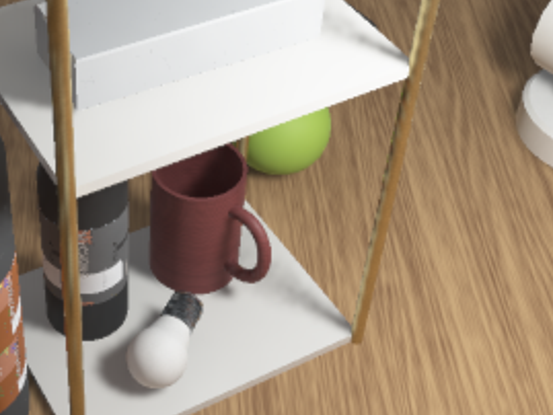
Prompt: What's the camera depth reading for the block at pixel (186,21)? Reply in plain English.
Response: The scene depth at the block at pixel (186,21) is 60.8 centimeters.

Prompt: What's the camera depth reading for the mug at pixel (202,224)? Reply in plain English.
Response: The scene depth at the mug at pixel (202,224) is 78.5 centimeters.

Prompt: What's the camera depth reading for point (307,167)? Reply in plain English.
Response: The scene depth at point (307,167) is 93.3 centimeters.

Prompt: What's the camera depth reading for point (194,259)? Reply in plain English.
Response: The scene depth at point (194,259) is 81.1 centimeters.

Prompt: What's the camera depth reading for point (138,192)? Reply in plain English.
Response: The scene depth at point (138,192) is 91.9 centimeters.

